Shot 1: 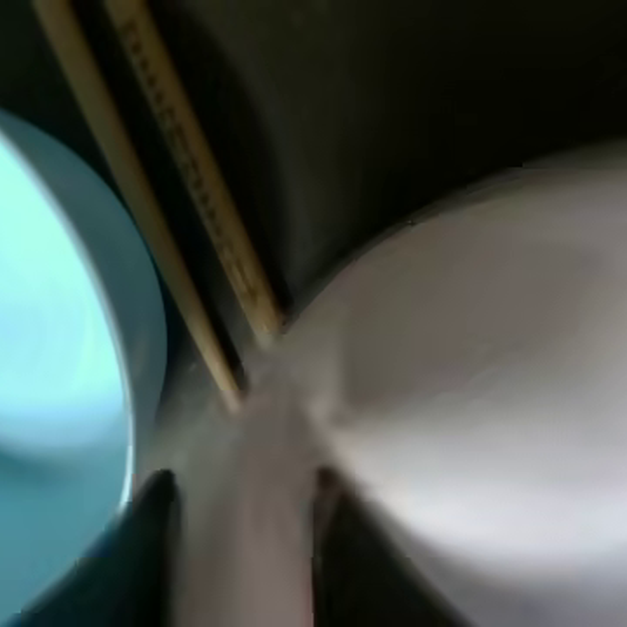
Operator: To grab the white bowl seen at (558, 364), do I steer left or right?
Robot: right
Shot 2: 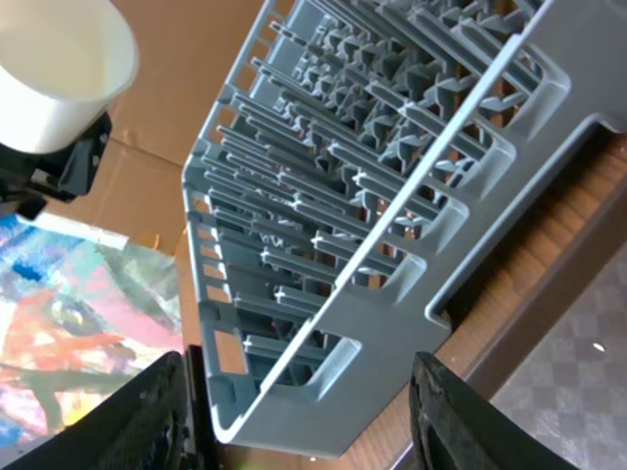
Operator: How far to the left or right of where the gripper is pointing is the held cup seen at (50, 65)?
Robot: 4.8 inches to the left
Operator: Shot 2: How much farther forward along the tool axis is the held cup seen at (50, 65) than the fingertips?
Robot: about 6.0 inches
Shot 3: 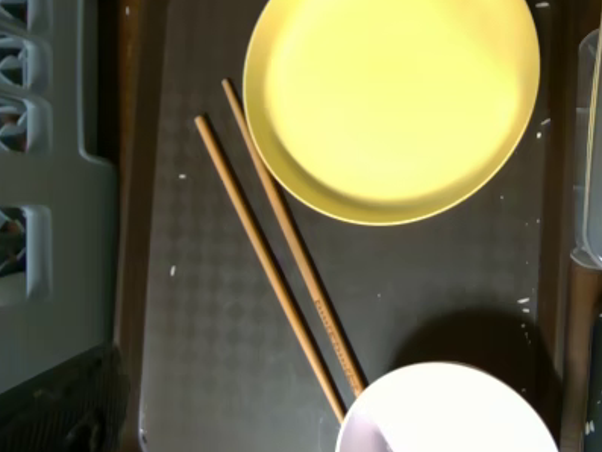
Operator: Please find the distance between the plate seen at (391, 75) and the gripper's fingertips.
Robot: about 10.0 inches
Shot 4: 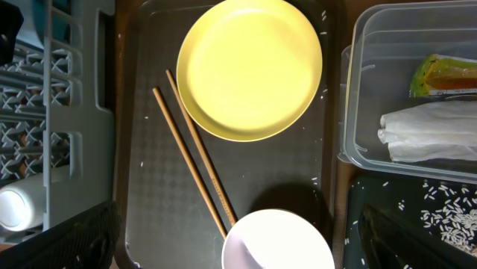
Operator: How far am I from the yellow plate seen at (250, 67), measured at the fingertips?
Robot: about 10.0 inches
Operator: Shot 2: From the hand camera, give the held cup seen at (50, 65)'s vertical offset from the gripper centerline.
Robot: 2.4 inches up
